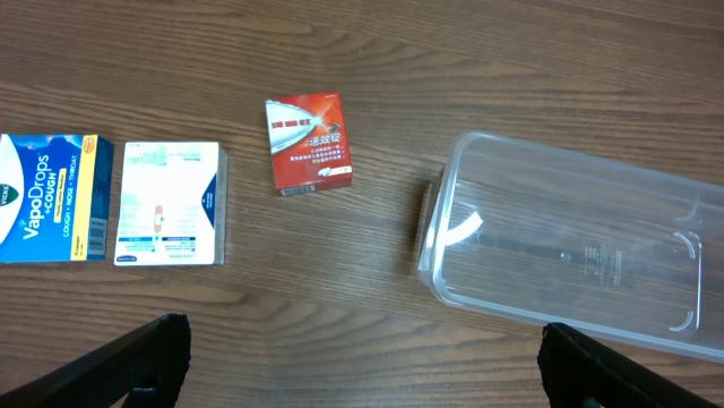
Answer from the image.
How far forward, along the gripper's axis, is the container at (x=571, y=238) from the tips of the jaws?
25.1 cm
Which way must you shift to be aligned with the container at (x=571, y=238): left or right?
right
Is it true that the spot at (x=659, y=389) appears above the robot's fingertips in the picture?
no
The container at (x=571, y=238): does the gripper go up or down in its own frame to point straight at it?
down
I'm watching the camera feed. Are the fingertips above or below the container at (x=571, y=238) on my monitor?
below
